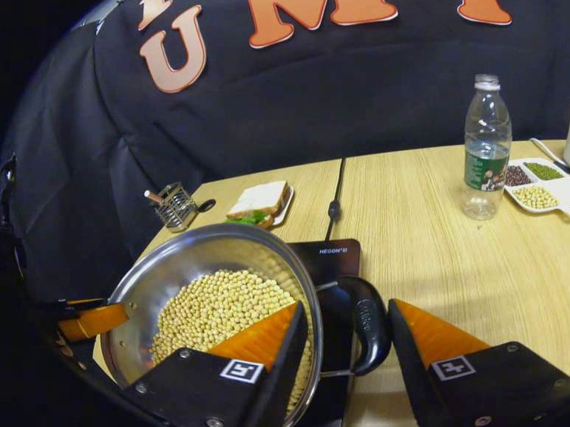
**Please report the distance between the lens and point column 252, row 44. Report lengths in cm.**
43

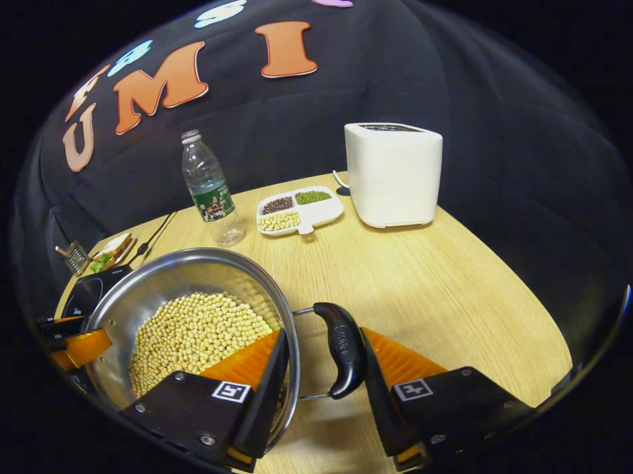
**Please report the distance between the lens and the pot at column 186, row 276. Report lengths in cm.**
21

